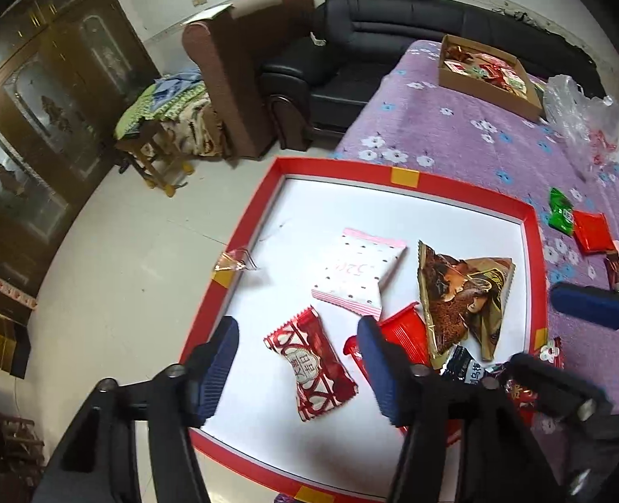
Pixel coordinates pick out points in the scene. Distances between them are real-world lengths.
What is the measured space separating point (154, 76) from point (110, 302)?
259.9cm

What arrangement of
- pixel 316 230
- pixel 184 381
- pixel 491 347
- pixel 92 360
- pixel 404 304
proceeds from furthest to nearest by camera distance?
pixel 92 360 > pixel 316 230 > pixel 404 304 > pixel 491 347 > pixel 184 381

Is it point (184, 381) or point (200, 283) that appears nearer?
point (184, 381)

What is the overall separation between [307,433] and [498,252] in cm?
21.3

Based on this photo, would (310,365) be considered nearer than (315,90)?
Yes

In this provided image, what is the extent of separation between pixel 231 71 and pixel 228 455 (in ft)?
4.262

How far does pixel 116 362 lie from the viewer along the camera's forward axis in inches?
39.17

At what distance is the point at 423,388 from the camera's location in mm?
66

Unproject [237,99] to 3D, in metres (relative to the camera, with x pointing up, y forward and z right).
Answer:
(0.746, 1.050, -0.346)

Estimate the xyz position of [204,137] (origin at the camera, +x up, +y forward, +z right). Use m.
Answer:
(0.687, 1.326, -0.620)

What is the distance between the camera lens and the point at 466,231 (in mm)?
195

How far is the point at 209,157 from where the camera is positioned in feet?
5.216

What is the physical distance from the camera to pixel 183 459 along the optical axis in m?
0.038

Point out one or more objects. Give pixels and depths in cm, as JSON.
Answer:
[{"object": "white dotted packet", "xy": [357, 271], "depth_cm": 18.1}, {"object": "red heart-patterned candy", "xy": [310, 365], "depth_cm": 14.9}, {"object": "red-rimmed tray", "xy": [405, 177], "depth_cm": 20.8}, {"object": "brown triangular pouch", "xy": [460, 297], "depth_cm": 12.7}, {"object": "purple flowered cloth", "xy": [454, 120], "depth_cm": 27.7}]

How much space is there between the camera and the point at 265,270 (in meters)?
0.211

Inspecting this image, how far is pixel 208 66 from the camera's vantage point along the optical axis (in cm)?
87.6

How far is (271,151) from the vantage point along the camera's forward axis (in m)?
1.480

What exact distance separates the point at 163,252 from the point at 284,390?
1.367m
